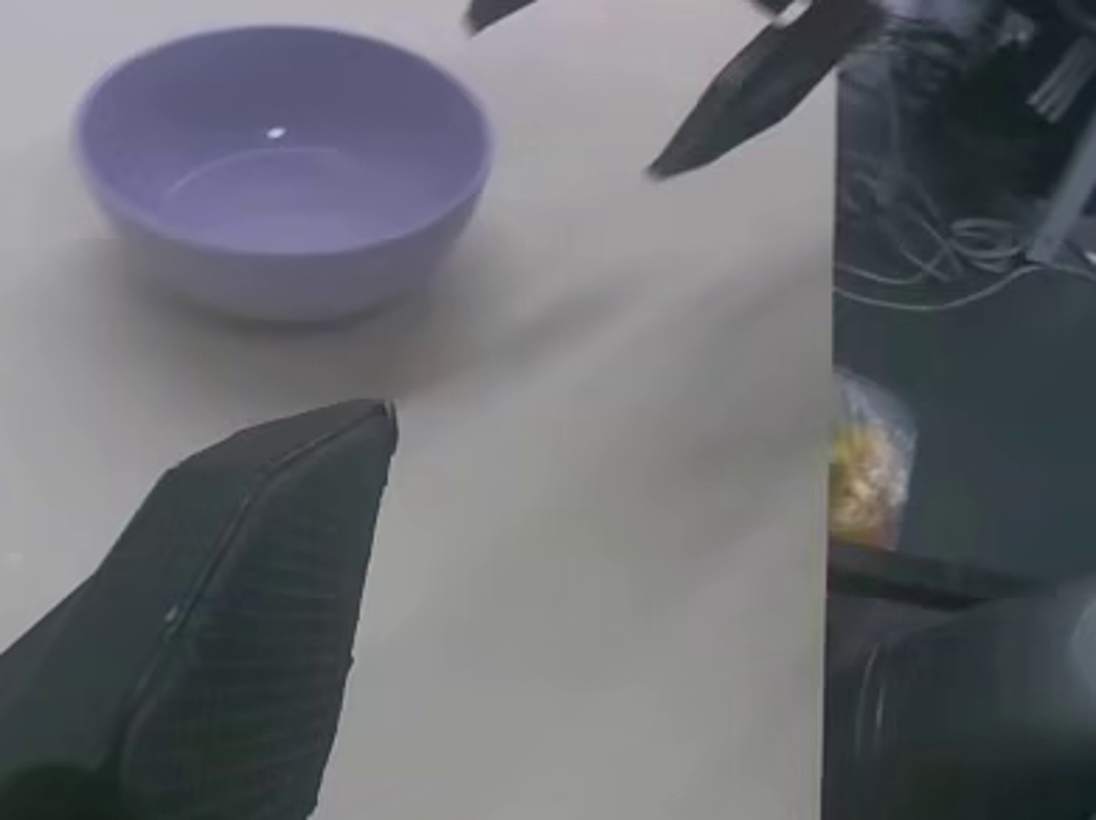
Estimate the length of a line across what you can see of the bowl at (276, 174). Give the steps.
Real size: about 13.4 cm
Edges: (85, 174), (487, 174)
Apparent size = 487 - 85 = 402 px
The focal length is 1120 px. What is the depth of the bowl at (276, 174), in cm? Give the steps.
Depth = focal length * real size / apparent size = 1120 * 13.4 / 402 = 37.3 cm
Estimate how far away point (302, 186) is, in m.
0.409
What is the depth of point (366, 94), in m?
0.421
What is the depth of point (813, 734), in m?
0.327
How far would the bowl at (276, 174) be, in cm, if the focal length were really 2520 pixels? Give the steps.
Depth = focal length * real size / apparent size = 2520 * 13.4 / 402 = 84.0 cm
